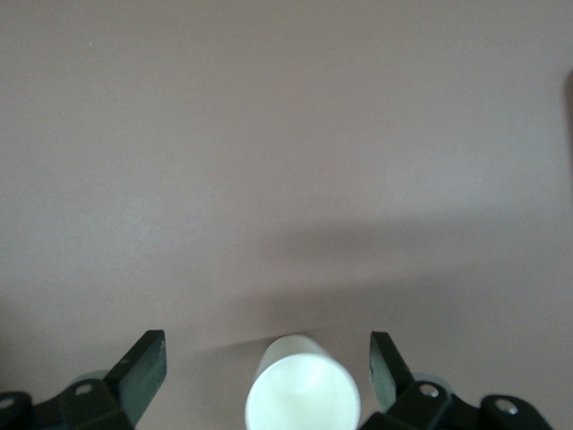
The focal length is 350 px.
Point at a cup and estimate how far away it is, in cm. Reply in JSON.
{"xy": [303, 391], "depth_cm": 31.3}
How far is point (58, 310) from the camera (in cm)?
30.0
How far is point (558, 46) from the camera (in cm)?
35.8
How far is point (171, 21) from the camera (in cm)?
32.1
